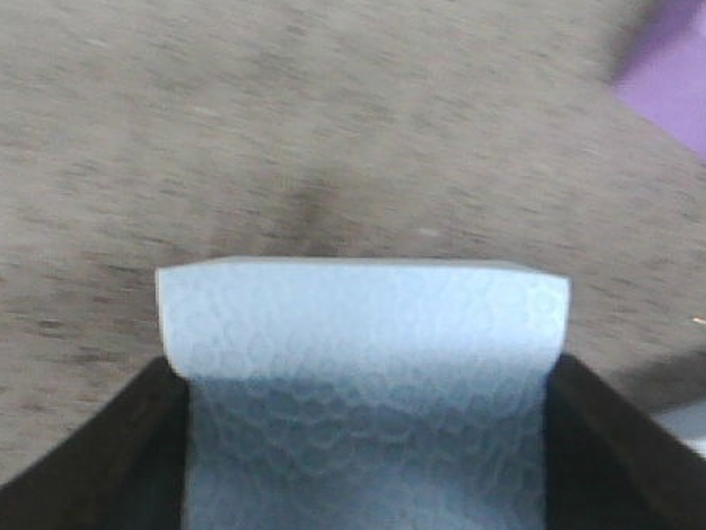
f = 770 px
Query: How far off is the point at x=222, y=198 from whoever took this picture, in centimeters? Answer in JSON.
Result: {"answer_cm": 27.6}
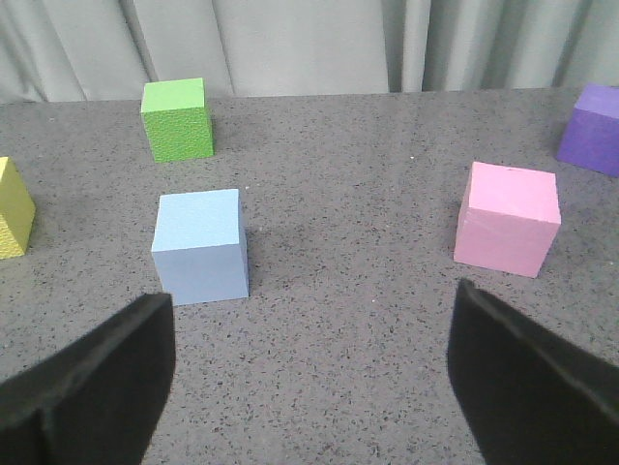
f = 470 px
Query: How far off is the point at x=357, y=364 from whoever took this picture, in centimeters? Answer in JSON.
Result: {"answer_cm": 32.1}
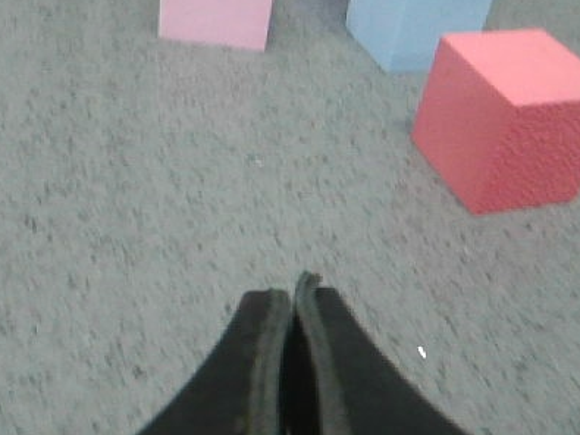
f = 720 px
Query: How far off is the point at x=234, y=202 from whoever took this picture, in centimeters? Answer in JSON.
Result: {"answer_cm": 31.3}
